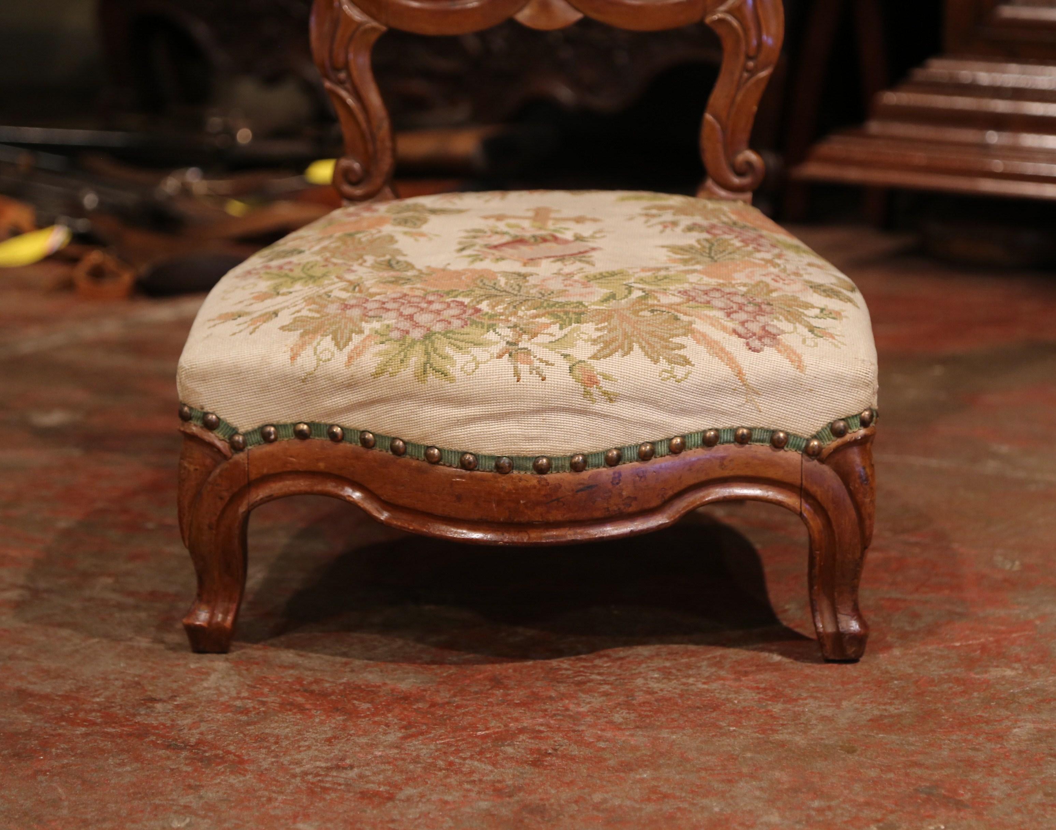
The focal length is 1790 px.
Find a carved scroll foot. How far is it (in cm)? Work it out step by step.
Location: (213, 535)
Edge pixels: (211, 434), (218, 651)
Size in pixels = sqrt((218 - 211)**2 + (651 - 434)**2) = 217 px
True size ~ 15.2 cm
Distance from the camera = focal length * true size / size in pixels = 1790 * 15.2 / 217 = 125.4 cm
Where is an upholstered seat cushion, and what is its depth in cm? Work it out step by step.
Location: (532, 324)
Edge pixels: (194, 329), (865, 324)
Size in pixels = sqrt((865 - 194)**2 + (329 - 324)**2) = 671 px
True size ~ 44.7 cm
Distance from the camera = focal length * true size / size in pixels = 1790 * 44.7 / 671 = 119.2 cm
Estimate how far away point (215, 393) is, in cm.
121.1
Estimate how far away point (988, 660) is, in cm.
127.8
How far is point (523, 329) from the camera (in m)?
1.170
